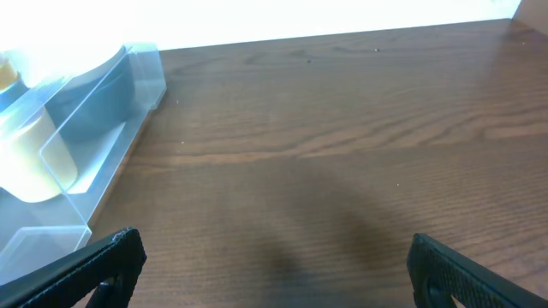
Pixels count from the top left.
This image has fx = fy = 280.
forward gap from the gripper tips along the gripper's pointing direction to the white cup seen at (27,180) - 6.0 inches.
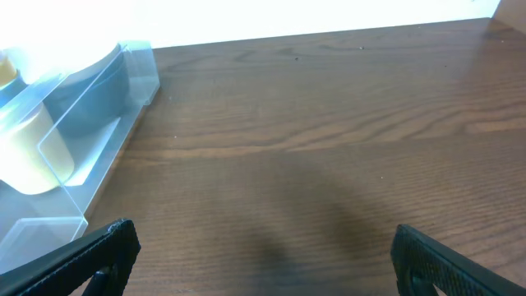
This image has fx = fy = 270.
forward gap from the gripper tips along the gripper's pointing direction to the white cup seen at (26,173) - 6.0 inches.
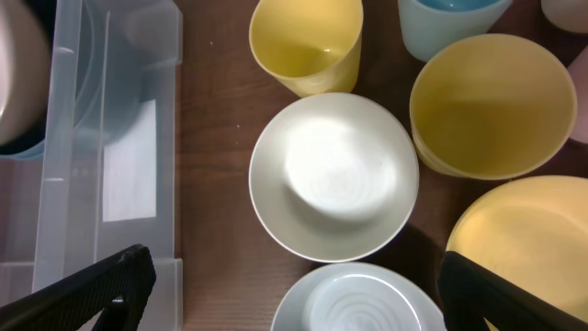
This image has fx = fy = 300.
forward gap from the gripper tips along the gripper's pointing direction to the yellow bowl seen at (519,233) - 3.8 inches.
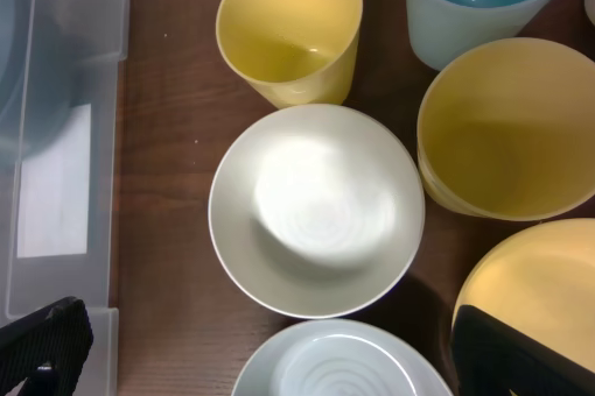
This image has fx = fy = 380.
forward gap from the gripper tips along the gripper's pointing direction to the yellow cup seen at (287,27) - 7.7 inches.
